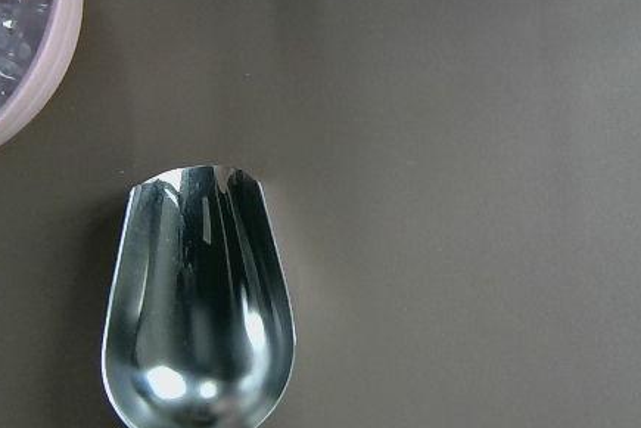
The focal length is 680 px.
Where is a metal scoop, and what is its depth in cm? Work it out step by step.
Pixel: (198, 347)
Edges: (103, 340), (291, 368)
Size in pixels = sqrt((291 - 103)^2 + (368 - 340)^2) = 190 px
True size ≈ 9.8 cm
Depth = focal length * true size / size in pixels = 680 * 9.8 / 190 = 35.1 cm
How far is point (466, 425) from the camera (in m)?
0.39
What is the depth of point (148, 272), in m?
0.36
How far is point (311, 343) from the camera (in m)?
0.39
